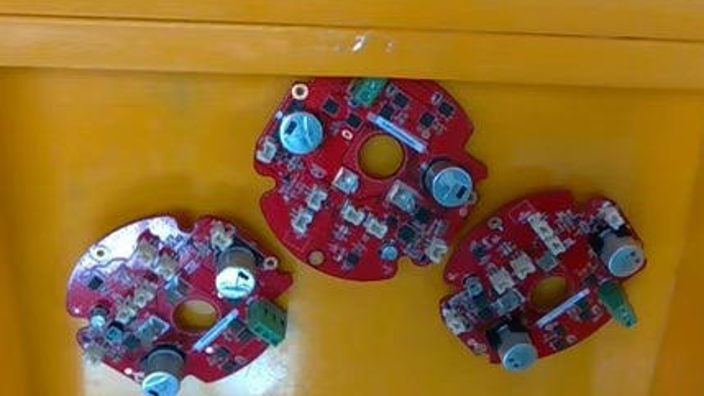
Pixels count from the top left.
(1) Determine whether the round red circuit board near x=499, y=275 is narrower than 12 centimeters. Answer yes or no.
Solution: yes
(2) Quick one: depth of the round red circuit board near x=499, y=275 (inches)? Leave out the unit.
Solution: 10.9
